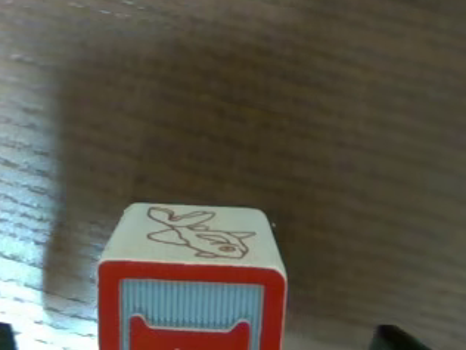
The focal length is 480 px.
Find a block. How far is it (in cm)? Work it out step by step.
Position in the image: (192, 272)
Edges: (99, 310), (283, 318)
Apparent size = √((283 - 99)² + (318 - 310)²) = 184 px
True size ≈ 2.9 cm
Distance from the camera = focal length · true size / apparent size = 480 · 2.9 / 184 = 7.6 cm
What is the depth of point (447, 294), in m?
0.105
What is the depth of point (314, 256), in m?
0.104
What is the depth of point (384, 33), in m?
0.093
